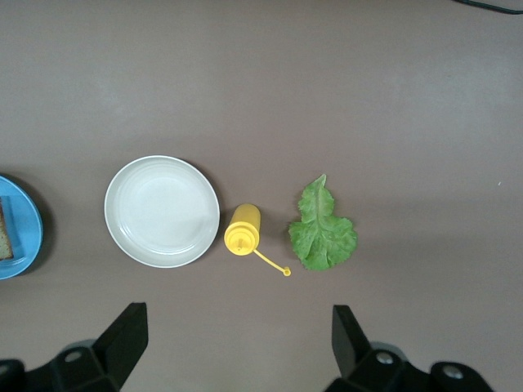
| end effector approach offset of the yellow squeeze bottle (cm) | 25.5 |
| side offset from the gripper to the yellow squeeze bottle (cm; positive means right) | -1.5 |
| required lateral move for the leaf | right |
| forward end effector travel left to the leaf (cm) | 39.2 |
